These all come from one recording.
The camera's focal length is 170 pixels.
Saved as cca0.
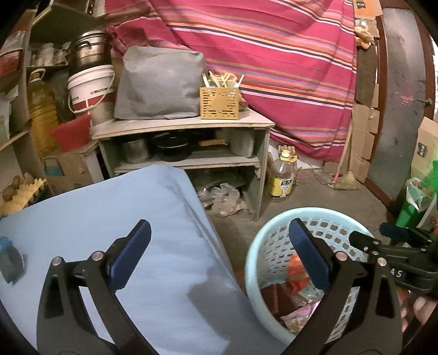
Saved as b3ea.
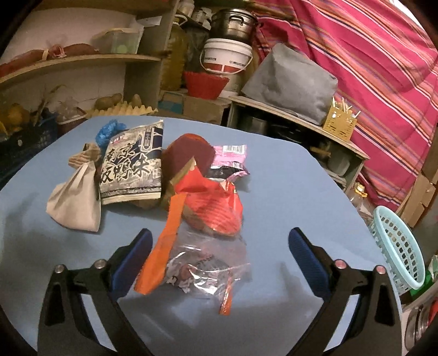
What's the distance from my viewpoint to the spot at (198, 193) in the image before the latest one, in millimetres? From the lens, the spot at (198, 193) in the image before the latest one is about 874 mm away.
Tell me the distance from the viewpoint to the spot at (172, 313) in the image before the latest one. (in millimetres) The camera's distance to the spot at (172, 313) in the image before the latest one comes out to 143 mm.
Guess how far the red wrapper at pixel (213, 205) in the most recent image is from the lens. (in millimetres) The range from the camera to the red wrapper at pixel (213, 205) in the most recent image is 174 mm.
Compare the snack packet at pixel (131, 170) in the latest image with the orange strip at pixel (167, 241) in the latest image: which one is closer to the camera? From the camera's viewpoint, the closer of the snack packet at pixel (131, 170) in the latest image and the orange strip at pixel (167, 241) in the latest image is the orange strip.
